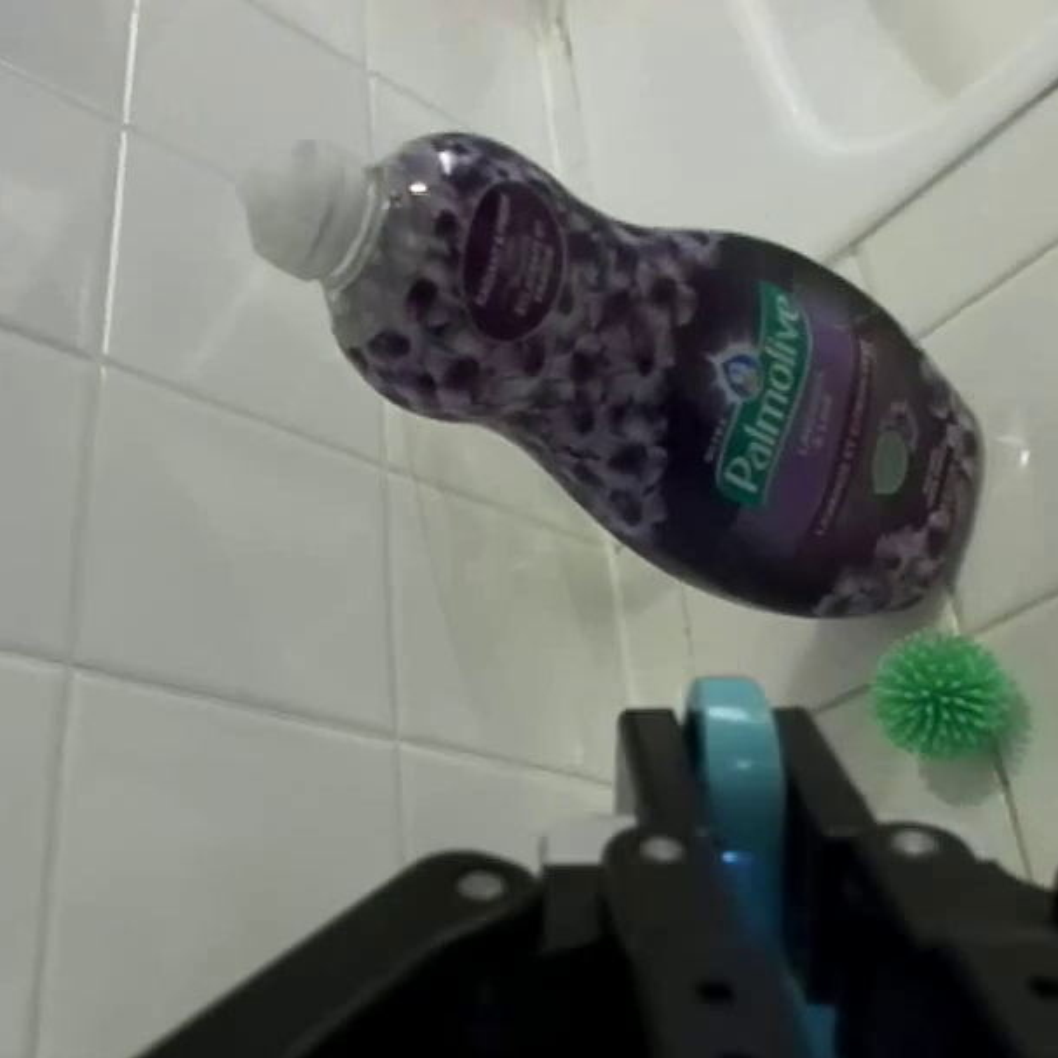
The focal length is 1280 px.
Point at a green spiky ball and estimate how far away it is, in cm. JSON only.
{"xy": [947, 699], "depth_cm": 36.7}
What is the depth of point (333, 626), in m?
0.433
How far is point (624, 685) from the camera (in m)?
0.515
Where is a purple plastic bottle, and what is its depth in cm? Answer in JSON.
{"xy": [699, 377], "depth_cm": 33.9}
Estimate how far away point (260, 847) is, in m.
0.380
